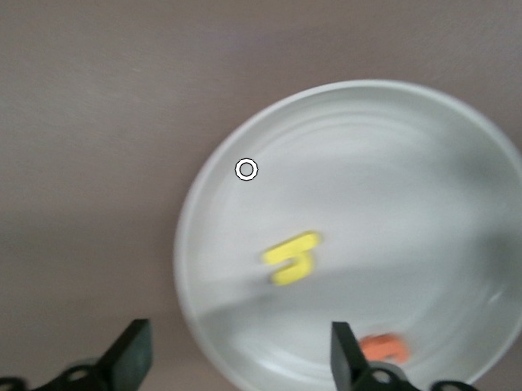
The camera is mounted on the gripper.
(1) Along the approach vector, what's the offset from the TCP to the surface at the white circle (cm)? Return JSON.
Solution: {"answer_cm": 4}
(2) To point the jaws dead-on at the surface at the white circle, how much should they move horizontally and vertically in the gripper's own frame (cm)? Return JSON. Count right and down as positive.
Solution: {"right_cm": 0, "down_cm": -8}
